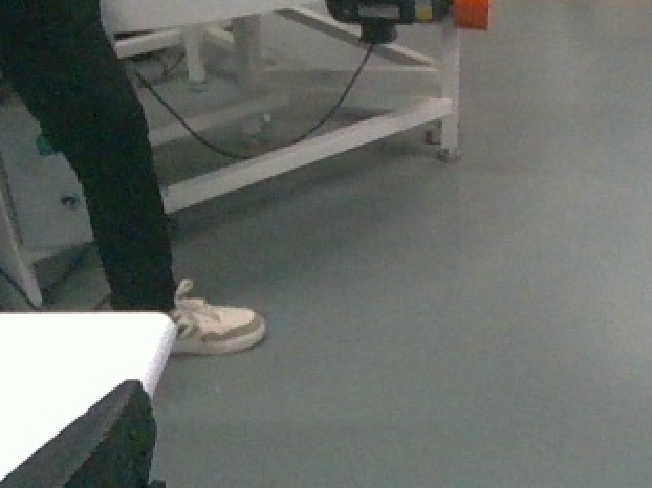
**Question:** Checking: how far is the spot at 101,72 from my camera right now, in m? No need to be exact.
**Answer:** It's roughly 1.36m from the lens.

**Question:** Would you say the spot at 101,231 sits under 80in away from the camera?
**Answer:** yep

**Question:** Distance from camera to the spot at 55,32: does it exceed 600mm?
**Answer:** yep

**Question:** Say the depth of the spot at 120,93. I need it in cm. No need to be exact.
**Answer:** About 140cm from the camera.

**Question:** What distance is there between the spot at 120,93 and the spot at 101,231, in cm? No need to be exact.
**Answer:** Roughly 26cm.

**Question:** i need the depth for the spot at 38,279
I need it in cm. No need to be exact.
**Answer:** I'd say 191cm.

